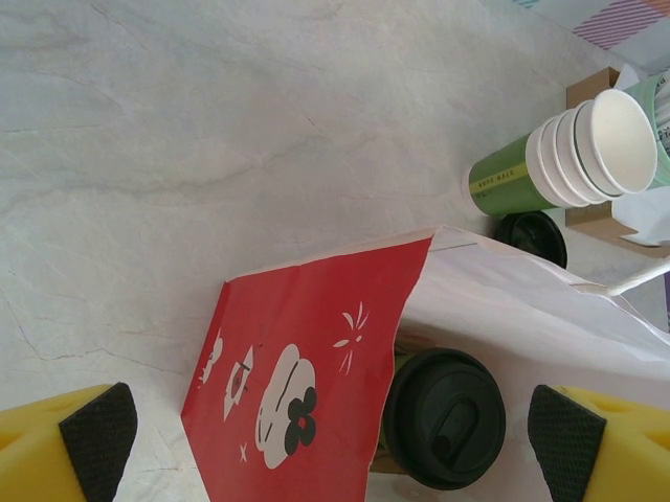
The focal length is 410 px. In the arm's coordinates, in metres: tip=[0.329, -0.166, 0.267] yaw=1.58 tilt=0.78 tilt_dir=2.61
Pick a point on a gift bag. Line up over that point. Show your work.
Gift bag: pixel (294, 375)
Spot straight below the gripper: (178, 356)
Offset right in the image ≈ 0.012 m
Offset up in the image ≈ 0.002 m
Image right, in the arm's axes = (cos(yaw), sin(yaw)) = (cos(1.58), sin(1.58)) = (-0.009, 1.000)
Image up, in the arm's axes = (-sin(yaw), cos(yaw)) = (-1.000, -0.009)
Move = offset right × image right + offset up × image up = 0.012 × (-0.009, 1.000) + 0.002 × (-1.000, -0.009) = (-0.002, 0.012) m
Target = tip + move = (0.329, -0.166) + (-0.002, 0.012) = (0.327, -0.154) m
Distance to move = √((-0.002)² + 0.012²) = 0.012 m
Lined up already (within 0.02 m)? 0.012 < 0.02, so yes
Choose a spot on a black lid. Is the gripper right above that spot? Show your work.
Black lid: pixel (531, 232)
Spot straight below the gripper: (178, 356)
Offset right in the image ≈ 0.367 m
Offset up in the image ≈ 0.127 m
Image right, in the arm's axes = (cos(yaw), sin(yaw)) = (cos(1.58), sin(1.58)) = (-0.009, 1.000)
Image up, in the arm's axes = (-sin(yaw), cos(yaw)) = (-1.000, -0.009)
Move = offset right × image right + offset up × image up = 0.367 × (-0.009, 1.000) + 0.127 × (-1.000, -0.009) = (-0.130, 0.366) m
Target = tip + move = (0.329, -0.166) + (-0.130, 0.366) = (0.199, 0.200) m
Distance to move = √((-0.130)² + 0.366²) = 0.388 m
Lined up (within 0.02 m)? 0.388 ≥ 0.02, so no
